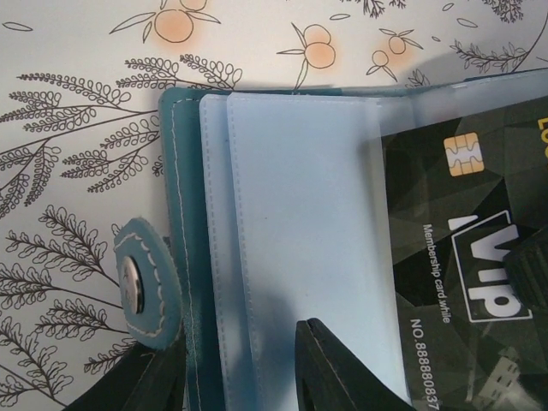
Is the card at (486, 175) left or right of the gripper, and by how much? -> Right by 6.8 cm
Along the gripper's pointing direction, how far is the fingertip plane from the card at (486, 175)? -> 2.6 cm
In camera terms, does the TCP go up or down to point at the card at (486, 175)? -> Up
